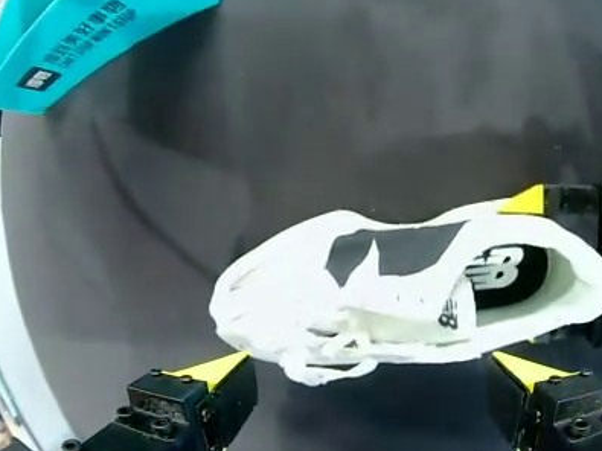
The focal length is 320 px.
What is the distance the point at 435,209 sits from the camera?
248mm

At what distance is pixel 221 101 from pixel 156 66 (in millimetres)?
110

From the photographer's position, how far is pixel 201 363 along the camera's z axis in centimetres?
32.6

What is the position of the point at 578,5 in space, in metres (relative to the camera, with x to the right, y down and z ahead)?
(0.267, -0.242, 0.180)

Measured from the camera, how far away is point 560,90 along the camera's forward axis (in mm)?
203

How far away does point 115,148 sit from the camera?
32.9cm

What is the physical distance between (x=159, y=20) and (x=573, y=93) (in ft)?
1.41

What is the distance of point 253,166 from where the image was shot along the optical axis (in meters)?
0.28

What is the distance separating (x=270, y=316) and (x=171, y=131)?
0.21 meters

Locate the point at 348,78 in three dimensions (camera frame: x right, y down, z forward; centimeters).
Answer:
(3.6, -12.7, 25.5)

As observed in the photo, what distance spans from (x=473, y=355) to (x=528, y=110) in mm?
212

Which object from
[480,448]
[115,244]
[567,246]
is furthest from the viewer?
[115,244]

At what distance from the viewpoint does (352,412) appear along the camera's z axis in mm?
286

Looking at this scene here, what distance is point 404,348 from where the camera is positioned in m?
0.17

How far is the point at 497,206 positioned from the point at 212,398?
9.73 inches

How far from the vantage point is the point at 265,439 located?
31.9 centimetres

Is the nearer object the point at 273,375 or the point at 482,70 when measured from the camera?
the point at 482,70

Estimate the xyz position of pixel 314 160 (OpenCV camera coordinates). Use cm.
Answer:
(1.1, -5.5, 27.0)

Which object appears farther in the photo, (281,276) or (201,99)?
(201,99)

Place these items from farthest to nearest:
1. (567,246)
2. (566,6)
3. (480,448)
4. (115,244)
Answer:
1. (115,244)
2. (480,448)
3. (566,6)
4. (567,246)

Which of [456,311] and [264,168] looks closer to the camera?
[456,311]

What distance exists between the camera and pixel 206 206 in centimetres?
30.1

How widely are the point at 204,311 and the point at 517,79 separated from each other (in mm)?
372
